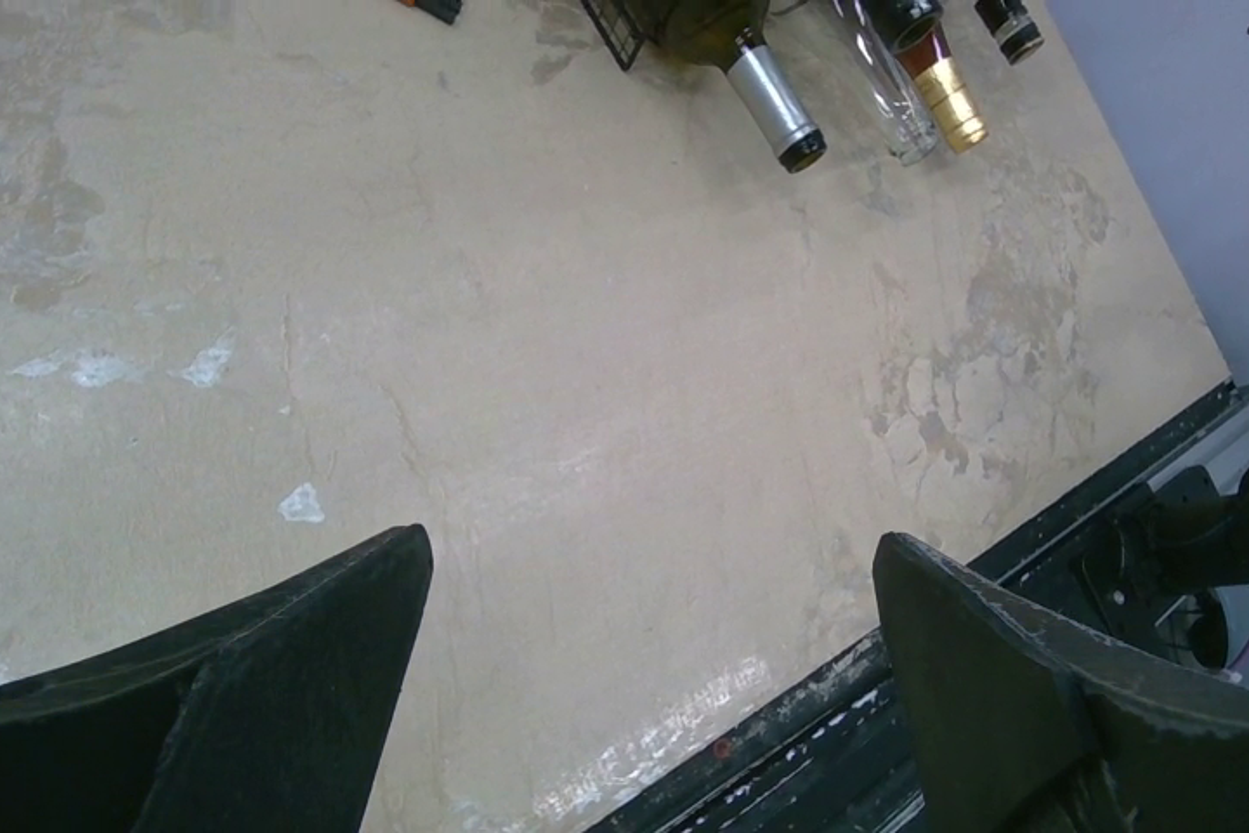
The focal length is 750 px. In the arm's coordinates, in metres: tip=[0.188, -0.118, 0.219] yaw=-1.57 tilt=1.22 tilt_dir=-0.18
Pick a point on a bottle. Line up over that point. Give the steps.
Bottle: pixel (717, 42)
Where the gripper would land: (452, 620)
Gap right in the picture ≈ 0.102 m
Gap up in the picture ≈ 0.319 m
Picture right, in the arm's axes = (cos(yaw), sin(yaw)) = (cos(-1.57), sin(-1.57)) = (0.001, -1.000)
Picture up, in the arm's axes = (-sin(yaw), cos(yaw)) = (1.000, 0.001)
Move = gap right · picture right + gap up · picture up = 0.102 · (0.001, -1.000) + 0.319 · (1.000, 0.001) = (0.319, -0.102) m
Goal = tip + move = (0.188, -0.118) + (0.319, -0.102) = (0.507, -0.220) m
Distance to move = √(0.319² + (-0.102)²) = 0.335 m
Lined up before moving (within 0.02 m)? 0.335 ≥ 0.02, so no
